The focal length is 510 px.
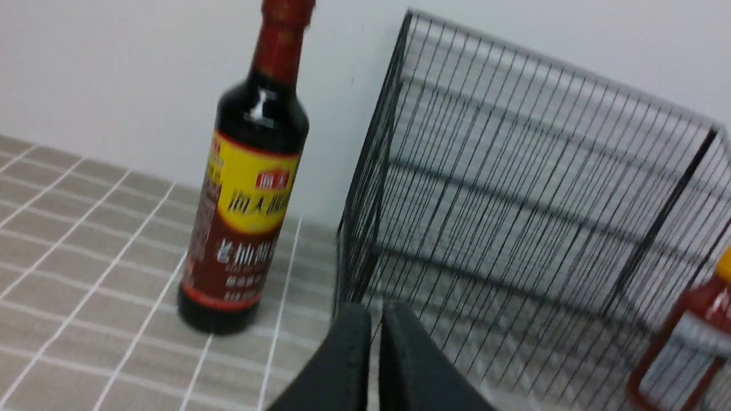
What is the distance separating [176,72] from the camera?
54.1 cm

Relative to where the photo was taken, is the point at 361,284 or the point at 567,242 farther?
the point at 567,242

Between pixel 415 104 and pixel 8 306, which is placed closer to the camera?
pixel 8 306

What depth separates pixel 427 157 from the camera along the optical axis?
0.590 m

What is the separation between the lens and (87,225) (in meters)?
0.466

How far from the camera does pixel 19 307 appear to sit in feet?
1.181

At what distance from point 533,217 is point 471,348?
20.4cm

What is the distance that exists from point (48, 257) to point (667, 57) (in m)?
0.617

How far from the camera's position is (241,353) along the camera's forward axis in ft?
1.289

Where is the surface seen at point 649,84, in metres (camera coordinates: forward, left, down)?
(0.555, -0.302, -0.137)

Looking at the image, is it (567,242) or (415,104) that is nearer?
(415,104)

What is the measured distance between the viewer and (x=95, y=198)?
1.667 feet

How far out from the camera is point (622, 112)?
0.561m

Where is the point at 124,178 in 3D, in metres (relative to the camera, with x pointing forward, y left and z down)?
(0.558, 0.262, -0.036)

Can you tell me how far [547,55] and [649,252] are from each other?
294 millimetres

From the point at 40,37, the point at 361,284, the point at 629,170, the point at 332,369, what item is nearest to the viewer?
the point at 332,369

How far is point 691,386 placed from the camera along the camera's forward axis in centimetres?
41.2

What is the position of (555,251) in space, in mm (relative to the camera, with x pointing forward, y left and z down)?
(636, -231, 49)

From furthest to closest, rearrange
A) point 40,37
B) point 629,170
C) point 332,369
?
1. point 629,170
2. point 40,37
3. point 332,369

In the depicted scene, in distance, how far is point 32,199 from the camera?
0.474 meters

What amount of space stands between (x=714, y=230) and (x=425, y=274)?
0.368 meters

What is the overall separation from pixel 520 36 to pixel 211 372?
1.412 feet

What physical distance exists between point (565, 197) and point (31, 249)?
0.546 m
